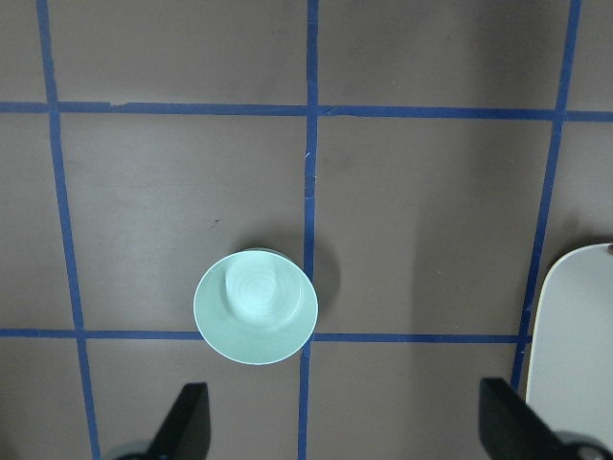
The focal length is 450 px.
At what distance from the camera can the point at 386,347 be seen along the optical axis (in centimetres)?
48.4

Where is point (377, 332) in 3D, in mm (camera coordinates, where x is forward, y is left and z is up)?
(479, -74, -110)

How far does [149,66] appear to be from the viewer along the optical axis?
406 millimetres

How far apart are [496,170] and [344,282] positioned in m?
0.19

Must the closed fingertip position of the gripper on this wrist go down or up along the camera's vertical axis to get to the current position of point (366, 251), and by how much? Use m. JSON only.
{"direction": "up", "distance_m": 0.036}

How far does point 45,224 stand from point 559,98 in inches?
20.21

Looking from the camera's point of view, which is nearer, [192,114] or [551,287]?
[192,114]

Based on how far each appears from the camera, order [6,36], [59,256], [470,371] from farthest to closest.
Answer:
[470,371]
[59,256]
[6,36]

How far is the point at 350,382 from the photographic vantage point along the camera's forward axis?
495 millimetres

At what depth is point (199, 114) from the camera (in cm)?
41.8

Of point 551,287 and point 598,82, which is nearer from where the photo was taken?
point 598,82

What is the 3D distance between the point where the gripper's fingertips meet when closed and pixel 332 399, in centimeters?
36.5

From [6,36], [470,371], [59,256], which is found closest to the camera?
[6,36]

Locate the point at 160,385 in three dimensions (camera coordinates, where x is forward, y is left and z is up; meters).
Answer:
(0.494, 0.164, -0.173)

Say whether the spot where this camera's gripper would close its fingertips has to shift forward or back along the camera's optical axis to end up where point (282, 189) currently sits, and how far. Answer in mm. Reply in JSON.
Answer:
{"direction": "forward", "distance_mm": 277}

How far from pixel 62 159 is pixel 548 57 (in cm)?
46.6

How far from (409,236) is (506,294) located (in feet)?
0.41

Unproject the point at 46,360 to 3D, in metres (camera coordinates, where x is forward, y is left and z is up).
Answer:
(0.485, 0.286, -0.143)

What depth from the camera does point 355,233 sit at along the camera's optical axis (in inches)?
17.70

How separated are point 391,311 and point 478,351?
108mm

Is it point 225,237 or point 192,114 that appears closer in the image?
point 192,114

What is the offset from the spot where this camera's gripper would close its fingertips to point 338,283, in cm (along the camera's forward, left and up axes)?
(30.4, -2.0, 0.2)

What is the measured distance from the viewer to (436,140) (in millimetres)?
426

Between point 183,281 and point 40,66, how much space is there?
240 mm

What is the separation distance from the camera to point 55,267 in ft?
1.50

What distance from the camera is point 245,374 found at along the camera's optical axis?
491 millimetres

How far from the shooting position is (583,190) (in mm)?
440
